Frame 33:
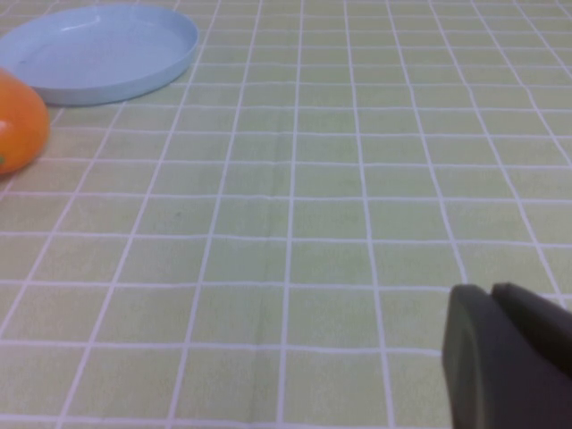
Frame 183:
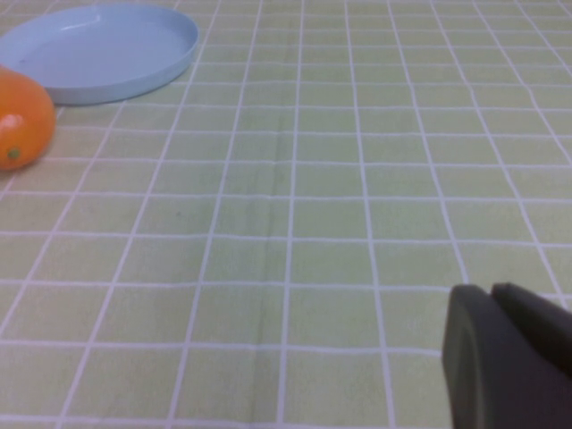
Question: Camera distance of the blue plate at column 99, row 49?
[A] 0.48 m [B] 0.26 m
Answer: [A]

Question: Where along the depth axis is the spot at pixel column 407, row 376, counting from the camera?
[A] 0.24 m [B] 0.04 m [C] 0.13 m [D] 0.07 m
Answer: [A]

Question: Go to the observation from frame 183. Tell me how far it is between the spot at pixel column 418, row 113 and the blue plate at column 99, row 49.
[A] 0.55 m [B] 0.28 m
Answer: [B]

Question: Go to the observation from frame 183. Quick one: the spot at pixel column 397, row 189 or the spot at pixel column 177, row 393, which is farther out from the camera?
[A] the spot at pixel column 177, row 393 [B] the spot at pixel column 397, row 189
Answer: [B]

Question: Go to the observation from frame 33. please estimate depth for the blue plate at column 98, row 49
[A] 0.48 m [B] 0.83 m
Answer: [A]

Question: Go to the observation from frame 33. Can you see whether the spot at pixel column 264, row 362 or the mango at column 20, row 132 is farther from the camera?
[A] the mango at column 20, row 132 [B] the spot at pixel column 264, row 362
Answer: [A]

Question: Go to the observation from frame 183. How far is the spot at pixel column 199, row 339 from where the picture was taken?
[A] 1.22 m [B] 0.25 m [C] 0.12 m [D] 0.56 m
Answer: [B]

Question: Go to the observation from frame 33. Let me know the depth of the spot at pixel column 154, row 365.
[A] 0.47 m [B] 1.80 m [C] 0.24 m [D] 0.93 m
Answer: [C]

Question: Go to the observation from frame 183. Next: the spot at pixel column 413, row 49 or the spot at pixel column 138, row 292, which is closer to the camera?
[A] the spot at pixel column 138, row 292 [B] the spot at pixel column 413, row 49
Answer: [A]

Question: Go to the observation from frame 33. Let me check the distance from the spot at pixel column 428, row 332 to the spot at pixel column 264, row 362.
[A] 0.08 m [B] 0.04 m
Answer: [A]

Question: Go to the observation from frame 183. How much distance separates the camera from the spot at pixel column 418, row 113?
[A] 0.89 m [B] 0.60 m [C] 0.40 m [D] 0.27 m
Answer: [C]

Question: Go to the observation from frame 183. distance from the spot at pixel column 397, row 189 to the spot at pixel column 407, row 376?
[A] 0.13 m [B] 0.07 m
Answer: [A]

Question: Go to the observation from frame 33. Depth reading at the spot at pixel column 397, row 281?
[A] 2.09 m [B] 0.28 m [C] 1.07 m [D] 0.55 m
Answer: [B]

